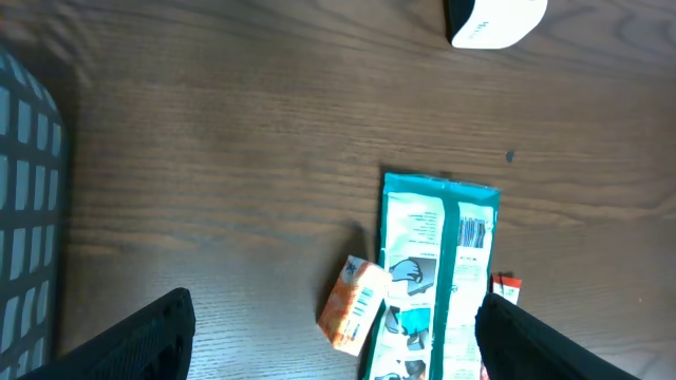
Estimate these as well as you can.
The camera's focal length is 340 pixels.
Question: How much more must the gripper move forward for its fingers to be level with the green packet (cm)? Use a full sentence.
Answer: Along where the gripper points, the separation between its tips and the green packet is 22.8 cm.

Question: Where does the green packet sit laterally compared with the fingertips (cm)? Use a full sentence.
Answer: To be in line with the green packet, the fingertips should slide 9.9 cm right.

